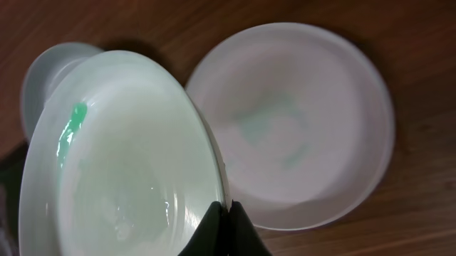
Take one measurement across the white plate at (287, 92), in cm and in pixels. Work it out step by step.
True size ≈ 18.4 cm
Edges: (259, 25), (340, 216)
Size in the image = √((340 - 259)² + (216 - 25)²) = 207 px
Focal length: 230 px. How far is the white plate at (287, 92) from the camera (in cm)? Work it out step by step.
Depth = focal length · true size / size in the image = 230 · 18.4 / 207 = 20.4 cm
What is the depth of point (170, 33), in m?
0.25
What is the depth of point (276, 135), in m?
0.22
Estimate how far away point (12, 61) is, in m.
0.34
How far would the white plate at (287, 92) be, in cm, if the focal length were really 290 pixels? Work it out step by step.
Depth = focal length · true size / size in the image = 290 · 18.4 / 207 = 25.8 cm
